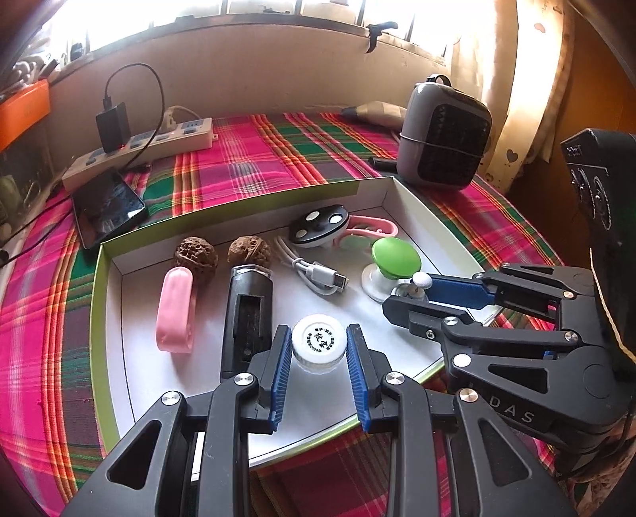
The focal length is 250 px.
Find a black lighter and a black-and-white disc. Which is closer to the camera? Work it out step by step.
Black lighter: at (246, 314), depth ≈ 11.8 cm
Black-and-white disc: at (318, 228), depth ≈ 16.8 cm
Depths: 11.8 < 16.8
Closer: black lighter
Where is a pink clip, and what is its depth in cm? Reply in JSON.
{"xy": [175, 308], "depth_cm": 11.1}
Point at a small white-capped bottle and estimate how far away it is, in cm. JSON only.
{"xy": [319, 341], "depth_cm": 11.2}
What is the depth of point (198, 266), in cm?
13.1
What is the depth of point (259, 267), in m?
0.139
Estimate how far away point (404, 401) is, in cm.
6.7
